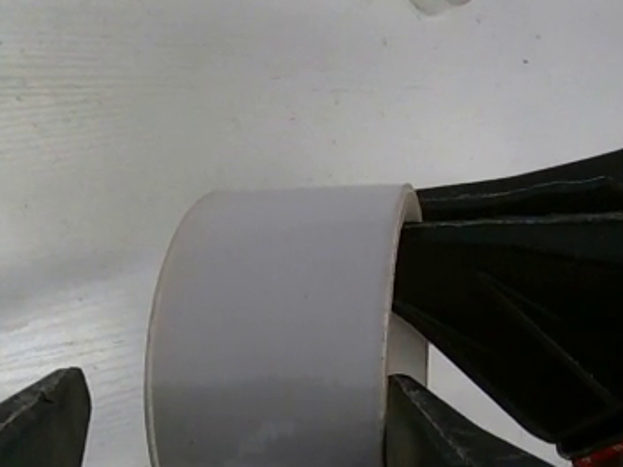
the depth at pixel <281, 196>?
Depth: 15.9 cm.
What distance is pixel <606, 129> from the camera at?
Looks like 53.7 cm.
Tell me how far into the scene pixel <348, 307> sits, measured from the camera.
I'd estimate 12.6 cm.
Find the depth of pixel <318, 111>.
It's roughly 36.1 cm from the lens.
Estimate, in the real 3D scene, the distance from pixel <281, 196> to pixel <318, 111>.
About 20.9 cm, straight-line.
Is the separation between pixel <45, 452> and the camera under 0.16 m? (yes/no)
Yes
